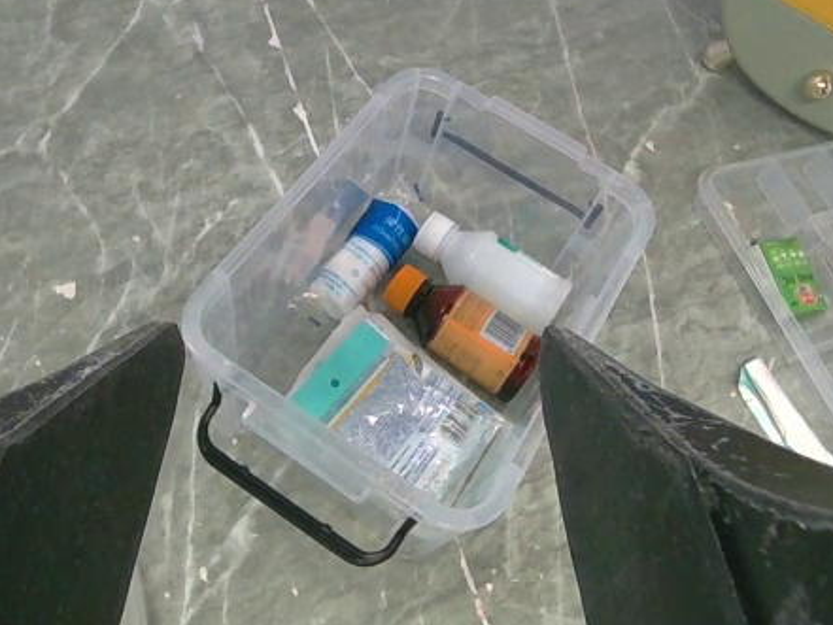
Input: Give the along-axis distance from the fingertip plane to the black handle.
Output: 39 millimetres
Input: Is the black handle leftwards compared to the claw? (yes/no)
Output: yes
